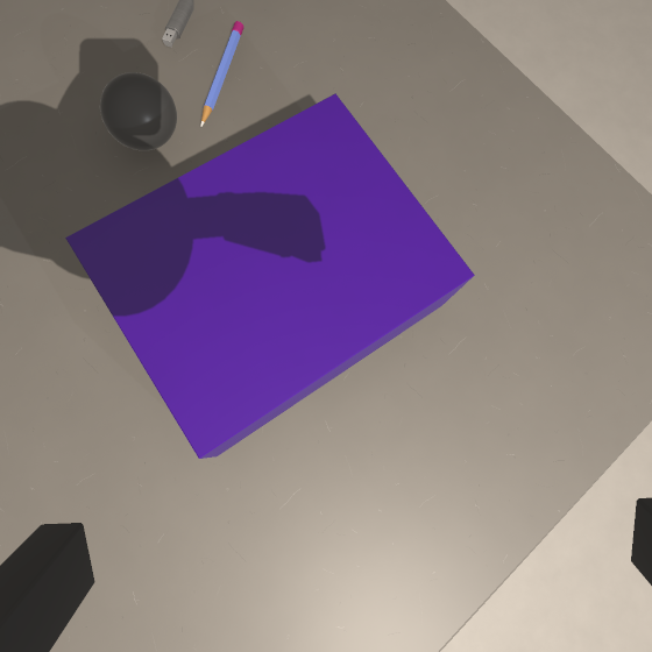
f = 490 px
Input: As seen in the photo, which lies farther from the camera: the pencil at 221,70 or the box at 268,273? Return JSON.
Output: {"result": "pencil"}
Input: Tell me how far it is between the plug at 178,21 and the ball at 137,111. (in cm) Return JSON.
Output: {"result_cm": 12.9}
Input: The plug at 178,21 further away than the ball at 137,111? Return JSON.
Output: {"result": true}
